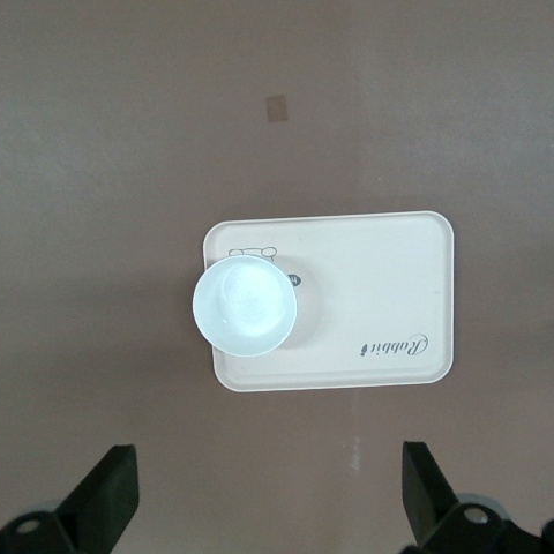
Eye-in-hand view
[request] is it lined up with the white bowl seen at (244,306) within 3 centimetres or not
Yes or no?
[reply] No.
